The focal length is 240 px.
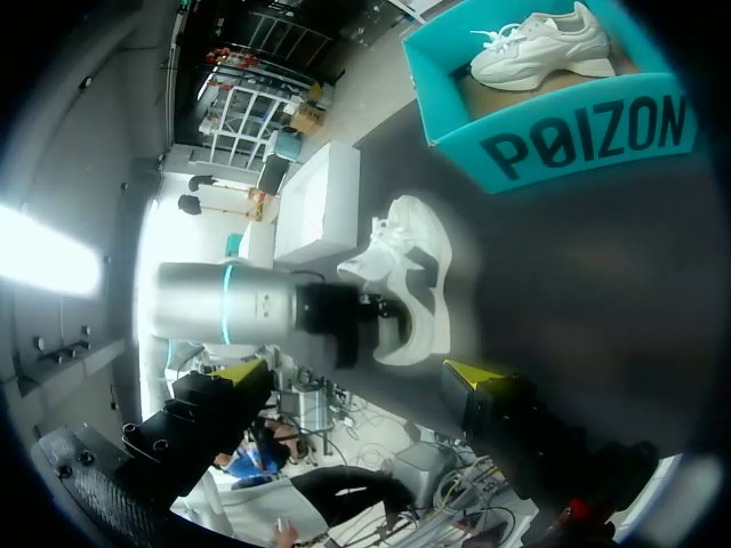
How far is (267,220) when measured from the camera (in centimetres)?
415.3

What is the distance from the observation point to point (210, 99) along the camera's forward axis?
10.202 feet

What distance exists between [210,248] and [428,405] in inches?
184.67

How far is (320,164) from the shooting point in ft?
2.203

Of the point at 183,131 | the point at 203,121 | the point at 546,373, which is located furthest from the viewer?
the point at 183,131

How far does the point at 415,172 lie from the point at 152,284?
48.3 centimetres

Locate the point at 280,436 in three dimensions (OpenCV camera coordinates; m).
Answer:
(-0.806, 1.654, 2.014)

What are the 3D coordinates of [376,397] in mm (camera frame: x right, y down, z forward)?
(40, 269, 490)

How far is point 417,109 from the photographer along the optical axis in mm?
449

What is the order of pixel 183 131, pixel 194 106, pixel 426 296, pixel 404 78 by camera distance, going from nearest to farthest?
pixel 426 296, pixel 404 78, pixel 194 106, pixel 183 131

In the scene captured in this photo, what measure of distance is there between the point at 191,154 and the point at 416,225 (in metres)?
5.575

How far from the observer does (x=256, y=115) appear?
3.241 m

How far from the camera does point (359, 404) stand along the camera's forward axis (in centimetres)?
169.6

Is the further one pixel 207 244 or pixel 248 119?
pixel 207 244

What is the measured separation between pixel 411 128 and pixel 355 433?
2.043 meters

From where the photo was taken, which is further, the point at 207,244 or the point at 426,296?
the point at 207,244

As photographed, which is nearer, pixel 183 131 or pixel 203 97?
pixel 203 97

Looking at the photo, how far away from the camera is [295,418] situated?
1896 millimetres

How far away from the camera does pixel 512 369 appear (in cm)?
27.0

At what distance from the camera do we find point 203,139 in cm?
383.1

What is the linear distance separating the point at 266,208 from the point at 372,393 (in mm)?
4524

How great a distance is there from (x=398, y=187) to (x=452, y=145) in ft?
0.906

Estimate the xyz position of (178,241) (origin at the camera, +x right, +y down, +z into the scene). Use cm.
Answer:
(-339.9, -68.0, 362.0)
